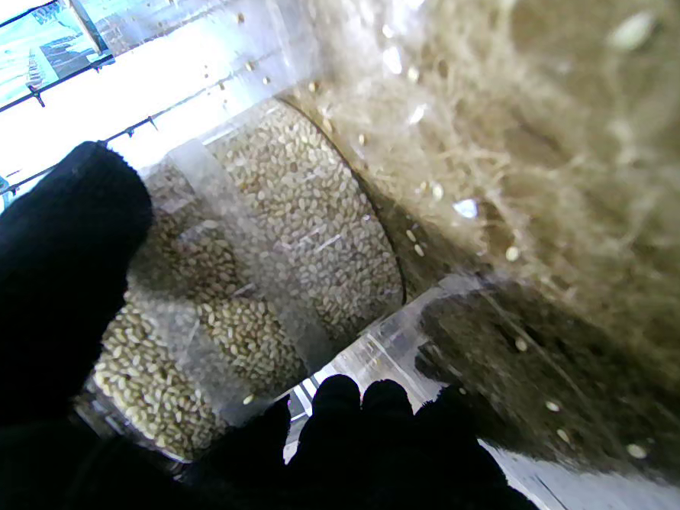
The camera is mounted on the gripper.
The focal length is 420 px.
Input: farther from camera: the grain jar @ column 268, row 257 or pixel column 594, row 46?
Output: the grain jar @ column 268, row 257
